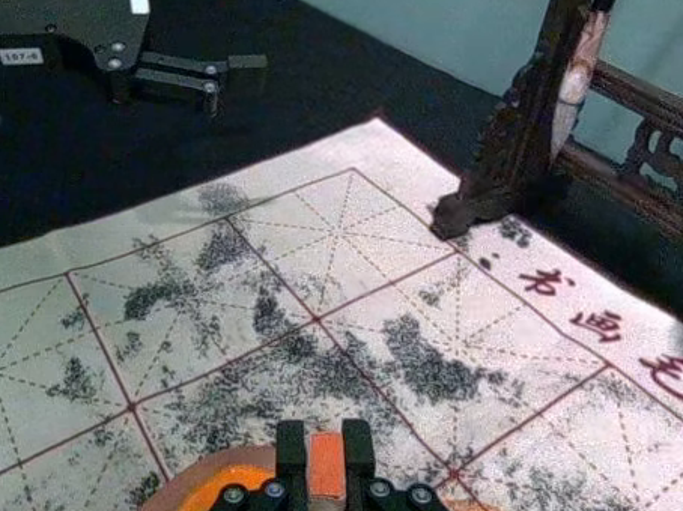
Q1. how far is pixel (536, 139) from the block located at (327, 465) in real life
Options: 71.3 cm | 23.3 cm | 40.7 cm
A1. 23.3 cm

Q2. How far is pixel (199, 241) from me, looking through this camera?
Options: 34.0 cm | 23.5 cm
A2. 34.0 cm

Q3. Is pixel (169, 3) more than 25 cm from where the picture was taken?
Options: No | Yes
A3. Yes

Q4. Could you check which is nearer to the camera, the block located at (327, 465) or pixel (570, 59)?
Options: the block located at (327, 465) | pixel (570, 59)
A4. the block located at (327, 465)

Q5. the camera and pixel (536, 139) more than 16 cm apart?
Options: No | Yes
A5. Yes

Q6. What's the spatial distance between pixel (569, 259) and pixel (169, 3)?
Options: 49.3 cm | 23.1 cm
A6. 49.3 cm

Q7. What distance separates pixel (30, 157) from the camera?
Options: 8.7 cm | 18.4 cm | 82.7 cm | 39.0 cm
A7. 39.0 cm

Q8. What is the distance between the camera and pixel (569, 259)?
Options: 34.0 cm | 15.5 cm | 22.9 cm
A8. 34.0 cm

